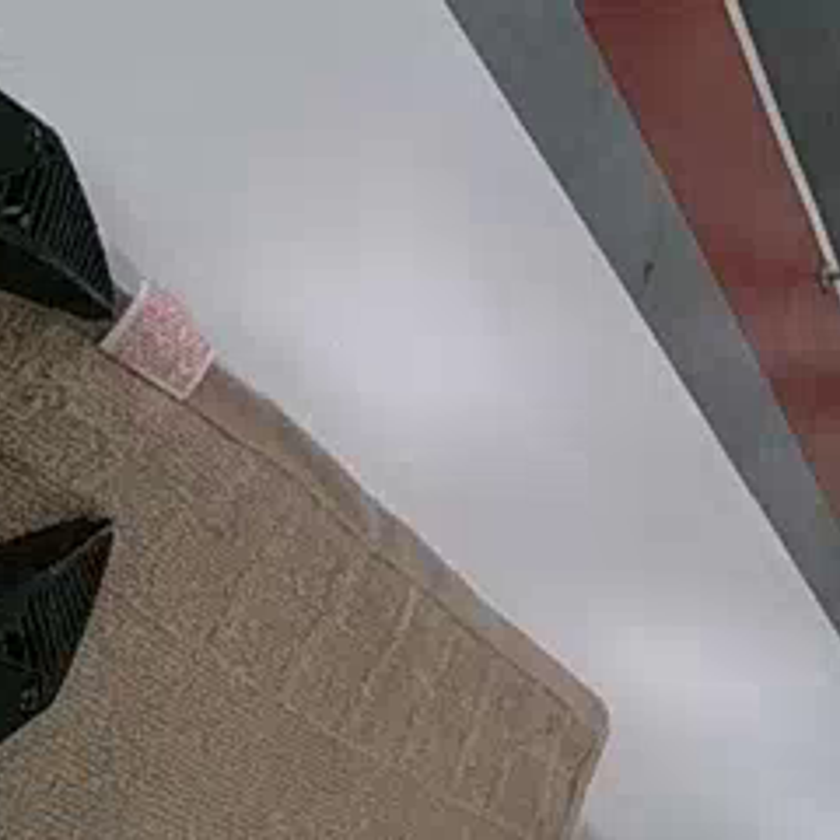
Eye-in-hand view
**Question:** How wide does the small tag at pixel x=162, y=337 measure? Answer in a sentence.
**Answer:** The small tag at pixel x=162, y=337 has a width of 2.6 cm.

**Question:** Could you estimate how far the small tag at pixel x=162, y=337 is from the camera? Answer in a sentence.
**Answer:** The z-distance from the camera to the small tag at pixel x=162, y=337 is 20.2 cm.

